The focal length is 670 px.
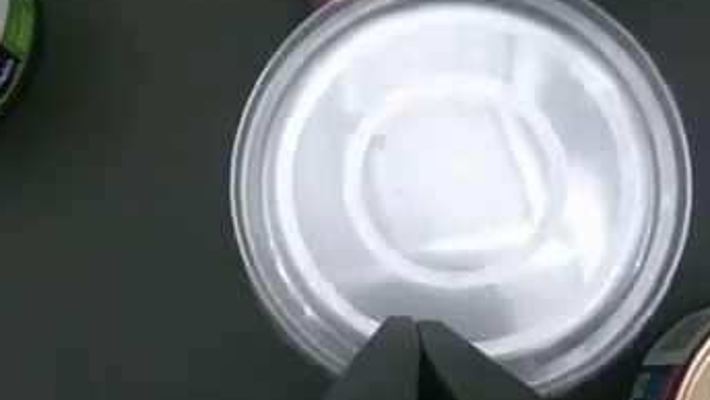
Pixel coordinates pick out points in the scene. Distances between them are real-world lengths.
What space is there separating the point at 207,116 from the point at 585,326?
131 mm

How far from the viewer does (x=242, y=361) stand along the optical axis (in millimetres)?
186

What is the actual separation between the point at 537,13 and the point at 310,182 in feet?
0.170

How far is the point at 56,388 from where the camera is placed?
189mm

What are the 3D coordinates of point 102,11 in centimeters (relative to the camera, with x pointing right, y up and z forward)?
(-8.0, 5.9, 21.2)

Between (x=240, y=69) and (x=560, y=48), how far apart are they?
109 millimetres

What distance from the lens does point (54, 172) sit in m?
0.203

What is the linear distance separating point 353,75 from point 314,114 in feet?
0.033

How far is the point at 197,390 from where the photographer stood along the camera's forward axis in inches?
7.31

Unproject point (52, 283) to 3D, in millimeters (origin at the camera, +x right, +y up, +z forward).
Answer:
(-89, -25, 196)

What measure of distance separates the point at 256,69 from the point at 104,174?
2.20 inches

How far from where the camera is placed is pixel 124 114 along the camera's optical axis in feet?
0.671

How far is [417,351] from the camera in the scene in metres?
0.089

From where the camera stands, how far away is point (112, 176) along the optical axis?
20.1cm

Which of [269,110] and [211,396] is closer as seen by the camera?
[269,110]

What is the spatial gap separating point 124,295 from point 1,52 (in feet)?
0.257

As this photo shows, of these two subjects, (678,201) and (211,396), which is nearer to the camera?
(678,201)

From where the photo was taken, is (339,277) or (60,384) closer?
(339,277)

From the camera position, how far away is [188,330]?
0.622 ft

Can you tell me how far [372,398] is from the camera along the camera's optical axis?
2.92 inches

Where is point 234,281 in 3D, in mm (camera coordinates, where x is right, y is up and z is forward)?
(-35, -24, 191)
